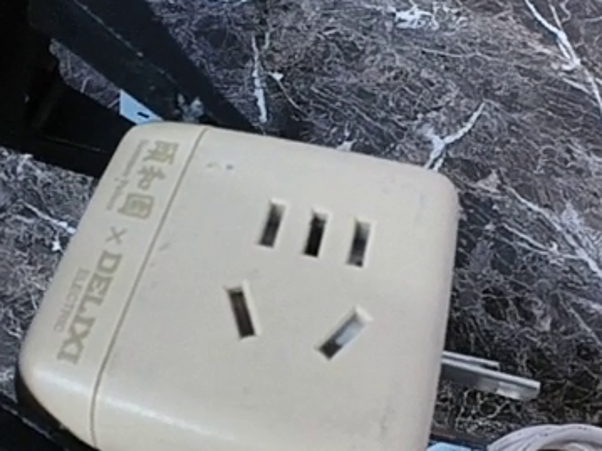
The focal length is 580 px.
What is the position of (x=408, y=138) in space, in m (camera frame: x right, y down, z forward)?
(0.067, -0.055, 0.353)

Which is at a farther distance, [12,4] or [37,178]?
[37,178]

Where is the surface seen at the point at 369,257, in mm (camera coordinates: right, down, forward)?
(10, 4, 80)

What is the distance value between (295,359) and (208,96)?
5.1 centimetres

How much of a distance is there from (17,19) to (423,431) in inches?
3.83

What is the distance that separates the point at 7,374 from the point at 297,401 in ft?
1.02

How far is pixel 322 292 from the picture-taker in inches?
3.01

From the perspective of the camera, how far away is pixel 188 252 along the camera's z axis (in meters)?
0.08

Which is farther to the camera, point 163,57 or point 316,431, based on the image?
point 163,57

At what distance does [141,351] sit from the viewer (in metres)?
0.07

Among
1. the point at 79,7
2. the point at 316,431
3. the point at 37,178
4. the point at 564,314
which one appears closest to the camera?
the point at 316,431

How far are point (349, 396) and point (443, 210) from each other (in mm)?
33

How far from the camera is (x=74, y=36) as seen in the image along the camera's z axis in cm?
9.1

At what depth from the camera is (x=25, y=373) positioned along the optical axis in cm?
6.9

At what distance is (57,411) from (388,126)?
31.6cm

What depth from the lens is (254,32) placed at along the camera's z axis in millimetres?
418

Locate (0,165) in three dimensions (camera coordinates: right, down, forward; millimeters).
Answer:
(-227, -50, 395)

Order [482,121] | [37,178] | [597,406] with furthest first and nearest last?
[37,178] > [482,121] > [597,406]

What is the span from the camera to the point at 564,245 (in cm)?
30.6

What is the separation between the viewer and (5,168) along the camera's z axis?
392 mm

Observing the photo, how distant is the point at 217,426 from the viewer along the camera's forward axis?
6.6 cm

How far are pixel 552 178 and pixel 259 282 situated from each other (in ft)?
0.98
